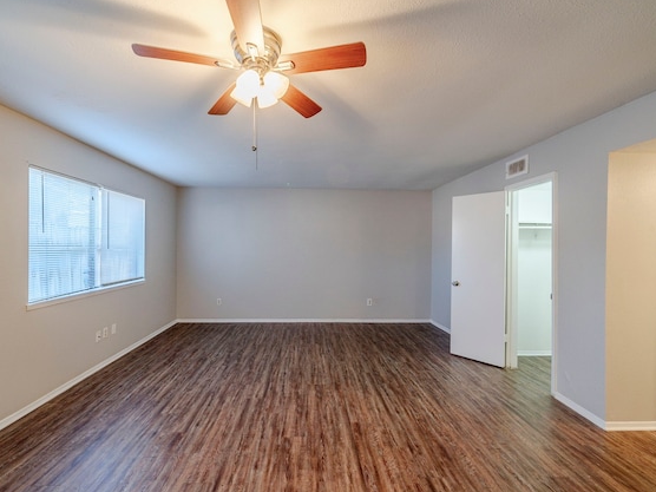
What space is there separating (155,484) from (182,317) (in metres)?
3.85

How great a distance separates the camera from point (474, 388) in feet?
9.75

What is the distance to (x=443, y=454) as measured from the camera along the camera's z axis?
6.55 feet

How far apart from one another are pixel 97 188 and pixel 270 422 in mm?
3155

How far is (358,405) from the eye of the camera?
8.41 ft

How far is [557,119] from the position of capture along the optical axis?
2.44 metres

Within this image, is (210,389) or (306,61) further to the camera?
(210,389)

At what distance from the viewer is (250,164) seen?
3638 mm

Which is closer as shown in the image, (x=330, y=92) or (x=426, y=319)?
(x=330, y=92)

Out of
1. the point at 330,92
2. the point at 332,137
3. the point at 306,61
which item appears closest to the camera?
the point at 306,61

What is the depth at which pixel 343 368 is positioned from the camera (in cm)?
333

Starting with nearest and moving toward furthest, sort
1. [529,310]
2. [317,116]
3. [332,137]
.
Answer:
[317,116] → [332,137] → [529,310]

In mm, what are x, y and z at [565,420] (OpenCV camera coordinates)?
(1959, 1449, 2468)

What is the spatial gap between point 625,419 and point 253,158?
4.19 metres

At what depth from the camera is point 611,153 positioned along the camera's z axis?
2.35m

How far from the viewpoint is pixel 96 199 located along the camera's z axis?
309cm

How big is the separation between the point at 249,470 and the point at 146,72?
2552 mm

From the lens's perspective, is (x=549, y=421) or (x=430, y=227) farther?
(x=430, y=227)

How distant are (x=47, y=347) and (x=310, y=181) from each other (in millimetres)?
3755

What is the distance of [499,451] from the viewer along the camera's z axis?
2.06 meters

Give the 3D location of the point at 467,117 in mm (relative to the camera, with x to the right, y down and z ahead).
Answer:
(1110, -1035, 2336)

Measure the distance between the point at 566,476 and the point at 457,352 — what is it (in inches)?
79.6

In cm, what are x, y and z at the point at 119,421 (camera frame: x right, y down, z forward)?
(-169, 142, 218)
